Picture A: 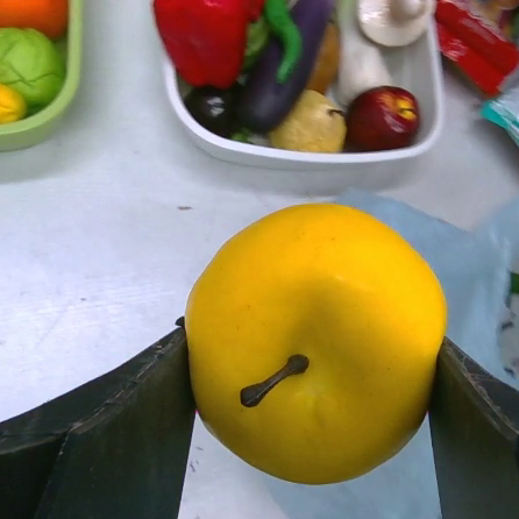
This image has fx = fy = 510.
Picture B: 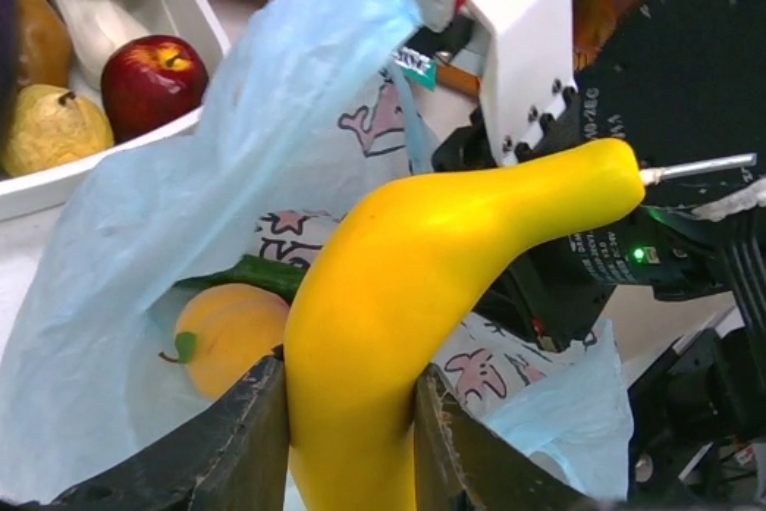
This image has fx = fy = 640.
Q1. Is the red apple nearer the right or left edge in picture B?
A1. Left.

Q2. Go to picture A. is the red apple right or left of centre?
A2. Right.

